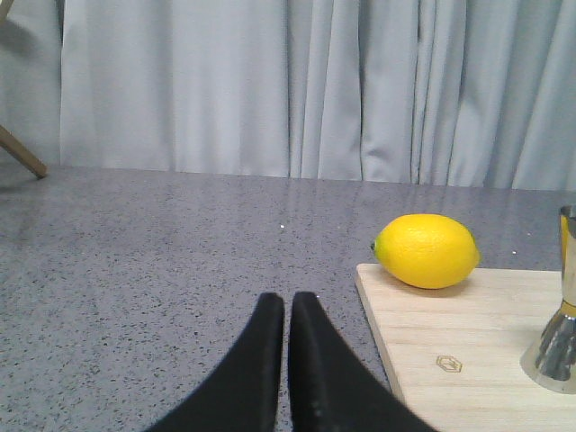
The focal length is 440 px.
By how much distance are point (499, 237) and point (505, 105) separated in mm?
266

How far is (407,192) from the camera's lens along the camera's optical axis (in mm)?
711

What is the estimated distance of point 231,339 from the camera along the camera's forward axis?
34.9cm

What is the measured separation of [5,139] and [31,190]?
0.08m

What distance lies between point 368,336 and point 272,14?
489mm

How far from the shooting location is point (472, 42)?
0.70 meters

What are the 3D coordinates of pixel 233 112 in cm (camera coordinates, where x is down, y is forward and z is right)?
(-13.6, 71.1, -8.8)

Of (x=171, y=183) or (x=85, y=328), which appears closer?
(x=85, y=328)

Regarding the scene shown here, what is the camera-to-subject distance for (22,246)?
0.47 m

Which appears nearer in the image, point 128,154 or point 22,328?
point 22,328

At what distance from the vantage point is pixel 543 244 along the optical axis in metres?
0.56

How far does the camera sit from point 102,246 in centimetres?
48.0

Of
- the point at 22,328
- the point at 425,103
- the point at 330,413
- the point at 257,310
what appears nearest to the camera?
the point at 330,413

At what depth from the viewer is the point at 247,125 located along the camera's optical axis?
0.71 m

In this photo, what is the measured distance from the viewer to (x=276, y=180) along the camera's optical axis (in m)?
0.73

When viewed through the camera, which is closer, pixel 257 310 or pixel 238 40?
pixel 257 310

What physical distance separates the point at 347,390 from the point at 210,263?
1.317ft

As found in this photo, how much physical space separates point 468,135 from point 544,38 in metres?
0.18

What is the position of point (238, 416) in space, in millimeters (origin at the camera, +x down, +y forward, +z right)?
(30, 62, -7)

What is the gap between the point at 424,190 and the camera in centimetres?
72.5

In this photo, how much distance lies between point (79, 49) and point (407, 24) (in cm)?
48.2

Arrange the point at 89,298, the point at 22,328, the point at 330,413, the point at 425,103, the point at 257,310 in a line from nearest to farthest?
the point at 330,413
the point at 257,310
the point at 22,328
the point at 89,298
the point at 425,103

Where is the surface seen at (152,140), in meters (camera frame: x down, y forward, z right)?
(-0.093, 0.722, -0.221)
